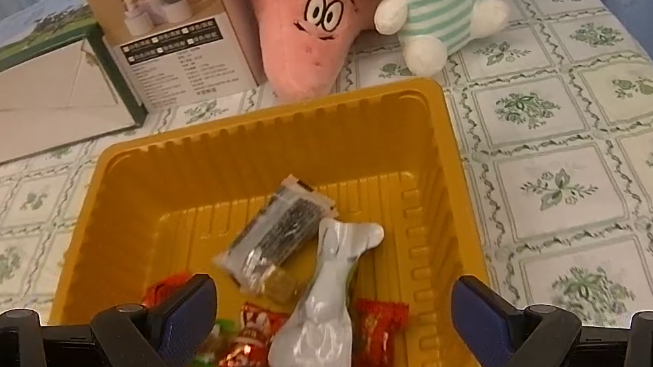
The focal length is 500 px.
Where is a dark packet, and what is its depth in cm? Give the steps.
Position in the image: (279, 241)
Edge pixels: (236, 281), (316, 190)
Span in the image = √((316 − 236)² + (281 − 190)²) = 121 px
Actual span ≈ 8.5 cm
Distance from the camera = focal length × actual span ÷ span in the image = 500 × 8.5 ÷ 121 = 35.1 cm
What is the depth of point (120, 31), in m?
0.454
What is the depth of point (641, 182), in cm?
30.8
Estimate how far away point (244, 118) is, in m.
0.353
